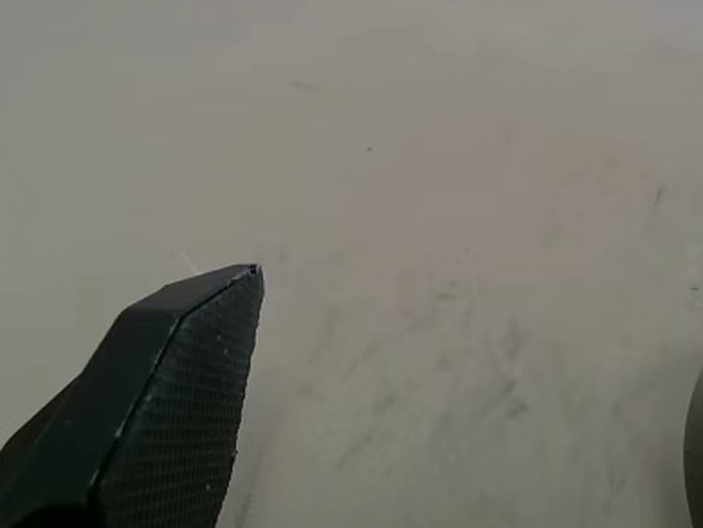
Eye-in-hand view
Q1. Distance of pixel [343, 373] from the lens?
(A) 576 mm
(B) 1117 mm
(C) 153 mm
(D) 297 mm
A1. (C)

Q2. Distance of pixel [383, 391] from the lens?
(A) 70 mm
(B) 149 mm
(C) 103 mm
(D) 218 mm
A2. (B)

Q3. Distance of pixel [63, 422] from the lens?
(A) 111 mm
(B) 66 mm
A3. (B)

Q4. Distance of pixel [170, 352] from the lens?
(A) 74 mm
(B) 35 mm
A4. (A)

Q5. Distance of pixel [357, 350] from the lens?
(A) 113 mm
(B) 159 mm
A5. (B)

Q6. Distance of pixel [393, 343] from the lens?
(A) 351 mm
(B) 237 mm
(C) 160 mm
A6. (C)

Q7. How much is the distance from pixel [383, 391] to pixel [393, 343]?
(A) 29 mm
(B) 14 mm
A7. (B)

